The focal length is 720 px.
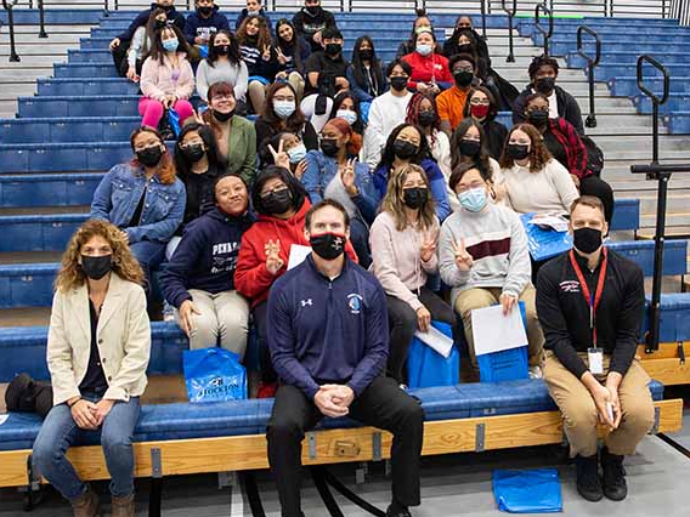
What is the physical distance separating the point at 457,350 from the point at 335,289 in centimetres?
81

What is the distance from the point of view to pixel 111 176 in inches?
157

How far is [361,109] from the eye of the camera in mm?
5515

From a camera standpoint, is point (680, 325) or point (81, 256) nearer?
point (81, 256)

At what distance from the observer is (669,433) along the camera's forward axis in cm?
363

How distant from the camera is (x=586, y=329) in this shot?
316 centimetres

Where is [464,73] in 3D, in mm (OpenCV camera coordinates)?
(888, -1377, 5391)

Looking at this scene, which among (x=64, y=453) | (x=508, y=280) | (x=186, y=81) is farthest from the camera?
(x=186, y=81)

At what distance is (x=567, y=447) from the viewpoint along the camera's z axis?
3.33 metres

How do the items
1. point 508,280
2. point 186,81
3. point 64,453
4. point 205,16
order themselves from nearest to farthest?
1. point 64,453
2. point 508,280
3. point 186,81
4. point 205,16

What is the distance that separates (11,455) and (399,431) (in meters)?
1.54

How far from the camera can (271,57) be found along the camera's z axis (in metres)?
6.24

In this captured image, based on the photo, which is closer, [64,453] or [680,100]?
[64,453]

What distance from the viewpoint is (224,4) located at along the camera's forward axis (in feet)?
41.2

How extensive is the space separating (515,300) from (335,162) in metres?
1.40

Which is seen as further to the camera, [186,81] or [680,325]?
[186,81]

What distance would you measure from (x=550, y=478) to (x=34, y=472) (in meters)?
2.14

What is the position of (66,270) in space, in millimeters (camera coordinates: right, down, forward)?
(-1155, 48, 2918)

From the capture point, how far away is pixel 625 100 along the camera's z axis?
7.55 metres

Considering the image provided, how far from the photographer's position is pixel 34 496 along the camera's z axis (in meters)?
2.98

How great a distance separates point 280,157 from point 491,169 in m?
1.26

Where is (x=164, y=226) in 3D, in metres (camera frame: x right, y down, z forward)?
(-0.98, -0.18, 3.86)

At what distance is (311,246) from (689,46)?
340 inches
